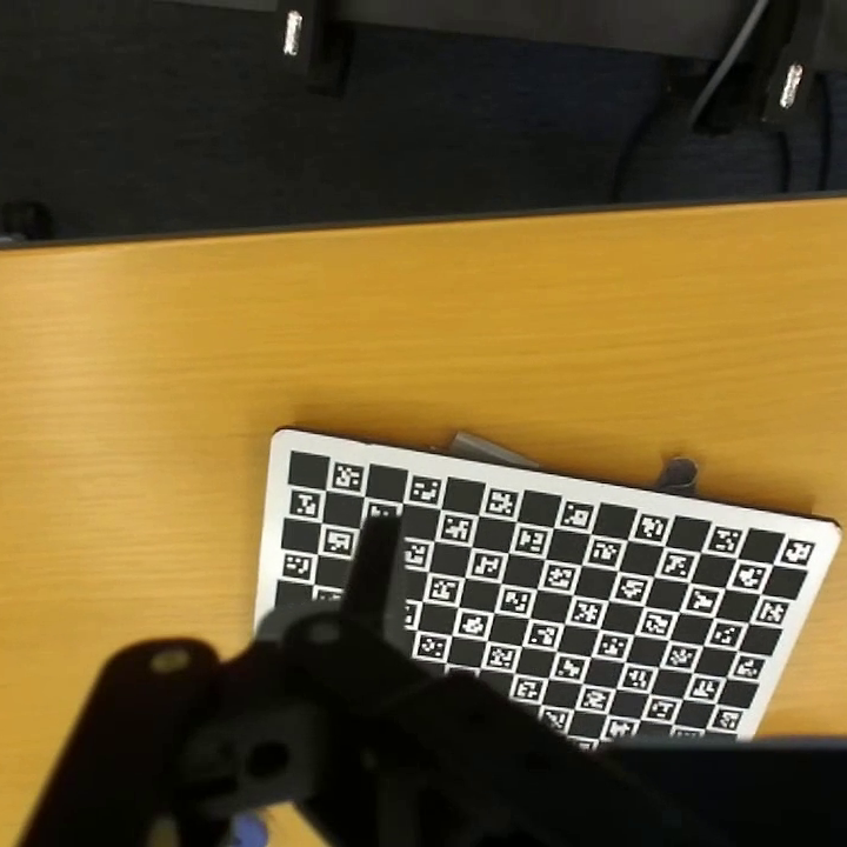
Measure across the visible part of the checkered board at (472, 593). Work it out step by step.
Real span ≈ 29.6 cm
Edge pixels: (261, 557), (791, 648)
Span in the image = sqrt((791 - 261)^2 + (648 - 557)^2) = 538 px
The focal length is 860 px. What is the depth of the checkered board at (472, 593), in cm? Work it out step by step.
Distance from the camera = focal length * real span / span in the image = 860 * 29.6 / 538 = 47.3 cm
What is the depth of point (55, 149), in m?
1.362
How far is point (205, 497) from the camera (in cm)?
46.6
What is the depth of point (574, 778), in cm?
8.2
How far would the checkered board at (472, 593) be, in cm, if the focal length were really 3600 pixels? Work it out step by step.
Distance from the camera = focal length * real span / span in the image = 3600 * 29.6 / 538 = 198.1 cm
